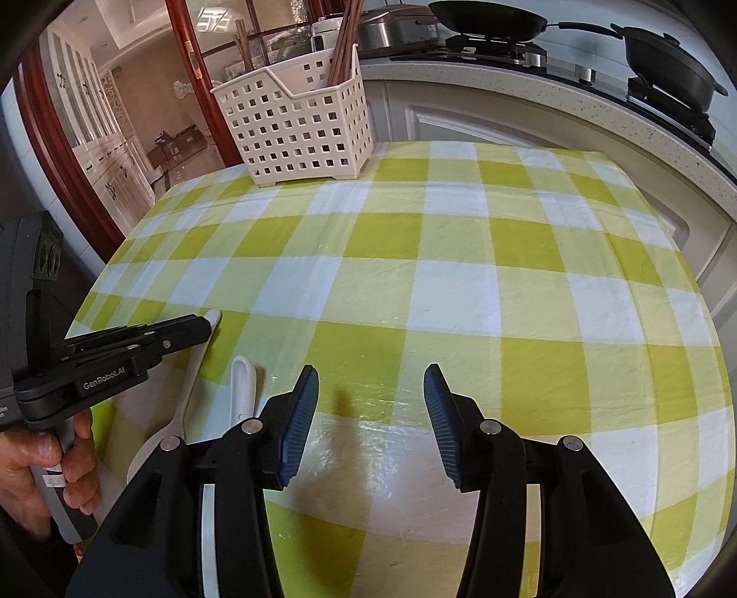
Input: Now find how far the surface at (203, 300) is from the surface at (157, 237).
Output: My estimate is 8.5 inches.
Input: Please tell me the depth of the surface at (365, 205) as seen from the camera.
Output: About 9.9 inches from the camera.
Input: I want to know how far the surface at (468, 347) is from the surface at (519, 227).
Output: 4.8 inches or so.
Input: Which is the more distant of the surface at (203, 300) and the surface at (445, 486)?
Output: Probably the surface at (203, 300).
